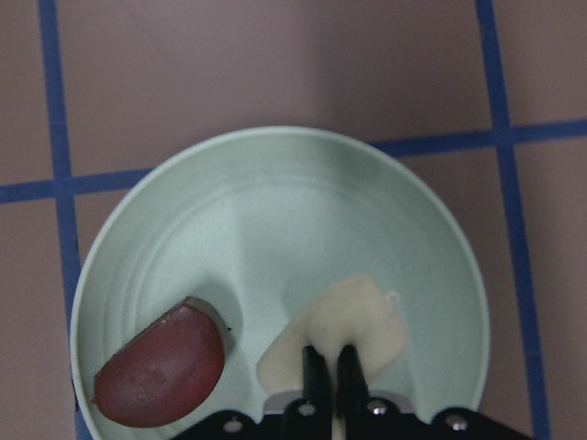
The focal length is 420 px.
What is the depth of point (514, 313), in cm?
22.8
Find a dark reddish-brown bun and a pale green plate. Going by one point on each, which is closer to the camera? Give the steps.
Dark reddish-brown bun: at (161, 370), depth ≈ 18.6 cm
Pale green plate: at (275, 212), depth ≈ 22.4 cm
Comparison: 18.6 < 22.4
Answer: dark reddish-brown bun
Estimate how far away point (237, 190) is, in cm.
22.3
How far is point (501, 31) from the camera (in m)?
0.23
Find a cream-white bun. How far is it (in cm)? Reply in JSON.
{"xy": [353, 320], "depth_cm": 20.3}
